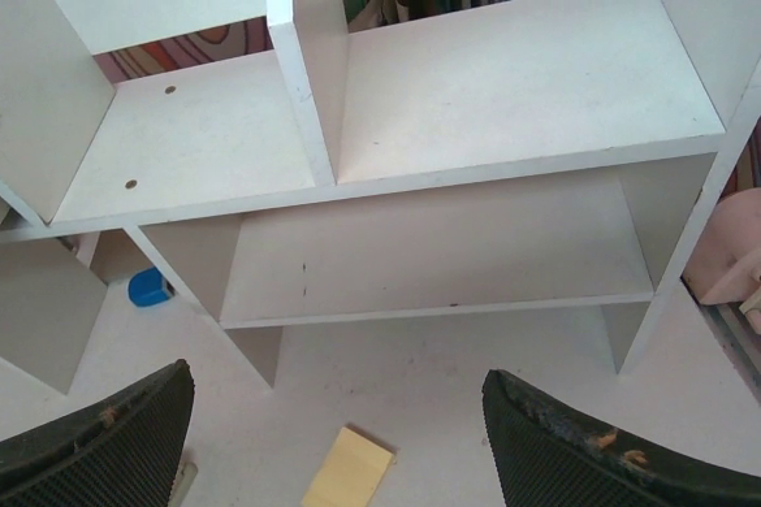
Please say if the bookshelf at pixel [449, 247] is on the left or right of the tool.
right
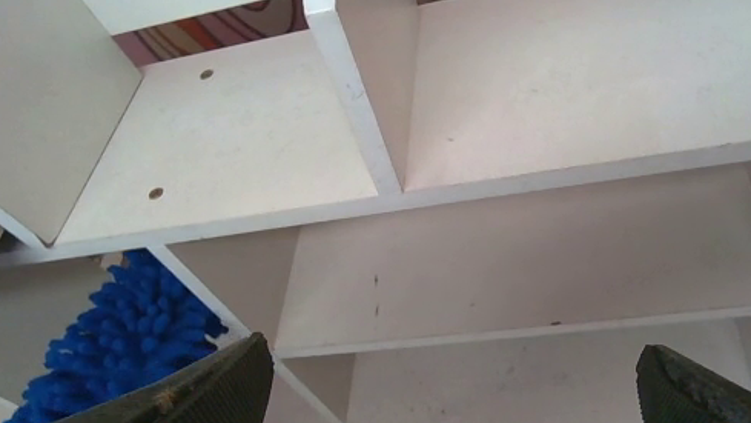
Please say if the bookshelf at pixel [585, 79] is on the left or right of the tool.
right
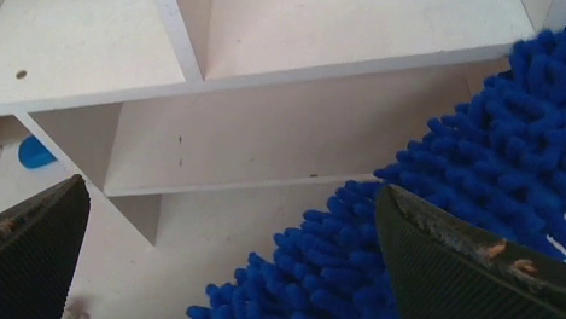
Please say if the duster at pixel [479, 191] is on the left or right of the tool.
right
